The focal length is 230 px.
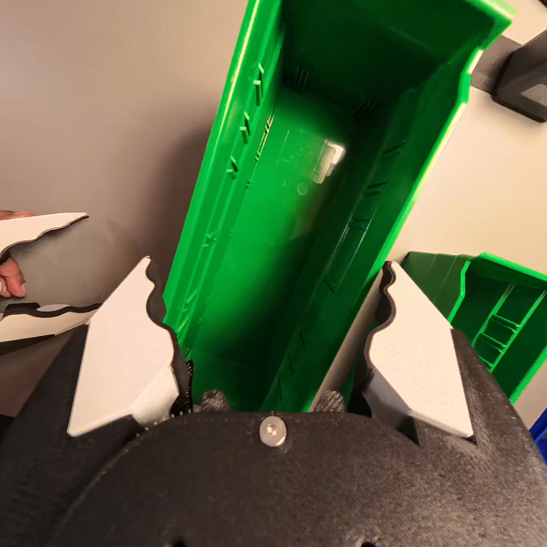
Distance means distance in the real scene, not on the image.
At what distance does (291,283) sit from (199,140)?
178mm

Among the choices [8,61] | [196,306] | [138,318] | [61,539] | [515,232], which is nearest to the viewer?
[61,539]

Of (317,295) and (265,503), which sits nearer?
(265,503)

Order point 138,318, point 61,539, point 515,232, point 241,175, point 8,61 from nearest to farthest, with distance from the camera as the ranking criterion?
point 61,539 → point 138,318 → point 241,175 → point 8,61 → point 515,232

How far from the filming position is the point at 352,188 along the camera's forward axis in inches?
7.02

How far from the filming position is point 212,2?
0.213 metres

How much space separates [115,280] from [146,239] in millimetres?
66

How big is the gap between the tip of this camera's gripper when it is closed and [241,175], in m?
0.062

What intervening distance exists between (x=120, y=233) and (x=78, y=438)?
0.263 meters

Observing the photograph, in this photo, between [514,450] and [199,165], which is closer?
[514,450]

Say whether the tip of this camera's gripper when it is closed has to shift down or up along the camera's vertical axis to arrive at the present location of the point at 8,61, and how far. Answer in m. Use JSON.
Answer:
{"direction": "up", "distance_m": 0.187}

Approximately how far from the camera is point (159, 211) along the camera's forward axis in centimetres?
25.9

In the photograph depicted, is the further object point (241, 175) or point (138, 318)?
point (241, 175)

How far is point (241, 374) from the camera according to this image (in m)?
0.242

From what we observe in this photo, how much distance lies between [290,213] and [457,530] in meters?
0.195

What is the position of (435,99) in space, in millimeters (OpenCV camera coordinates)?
(85, -91, 120)

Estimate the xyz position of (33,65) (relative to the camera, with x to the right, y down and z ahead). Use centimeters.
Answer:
(-23.1, -20.0, 22.0)

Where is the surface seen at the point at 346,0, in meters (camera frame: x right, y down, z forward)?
(0.036, -0.134, 0.112)

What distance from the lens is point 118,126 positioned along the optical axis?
0.774ft

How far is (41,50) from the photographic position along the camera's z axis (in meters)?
0.218

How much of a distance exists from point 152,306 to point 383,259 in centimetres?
11.2

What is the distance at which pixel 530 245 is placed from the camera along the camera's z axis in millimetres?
279

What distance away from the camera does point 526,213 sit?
269 millimetres

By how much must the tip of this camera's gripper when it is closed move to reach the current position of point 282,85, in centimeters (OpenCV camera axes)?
(0.9, -13.4, 2.9)

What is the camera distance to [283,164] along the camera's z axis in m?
0.196

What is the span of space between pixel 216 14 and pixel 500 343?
1.378 feet

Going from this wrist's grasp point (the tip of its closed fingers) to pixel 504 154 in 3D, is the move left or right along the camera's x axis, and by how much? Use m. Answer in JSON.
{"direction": "right", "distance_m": 0.256}
